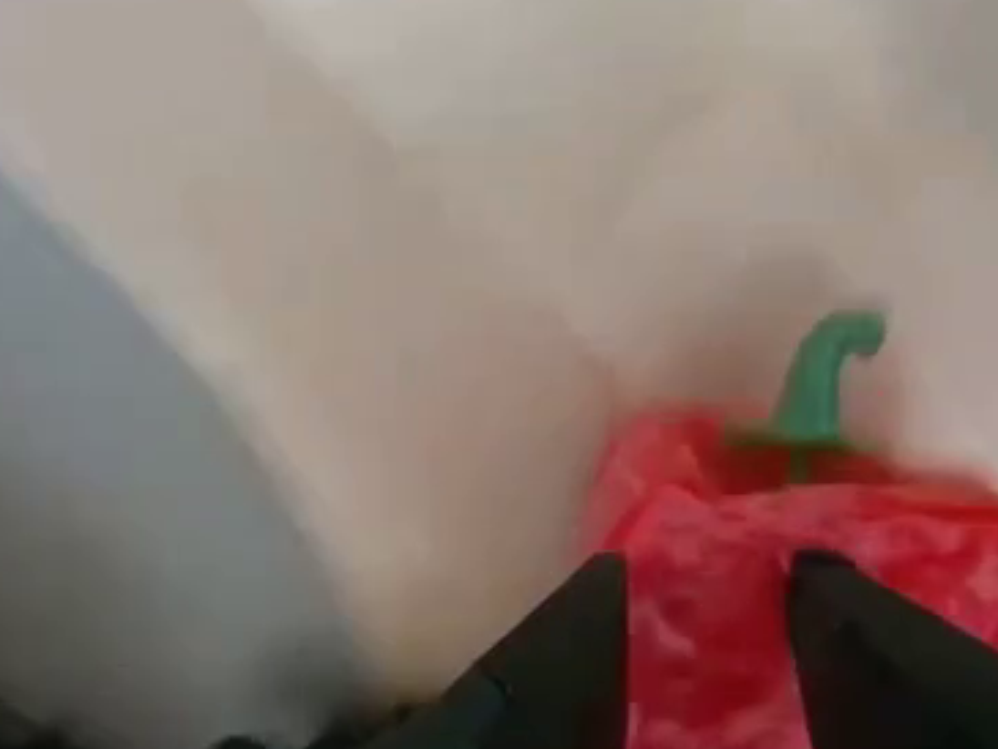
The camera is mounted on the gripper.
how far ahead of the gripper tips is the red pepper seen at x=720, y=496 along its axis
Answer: 0.5 in
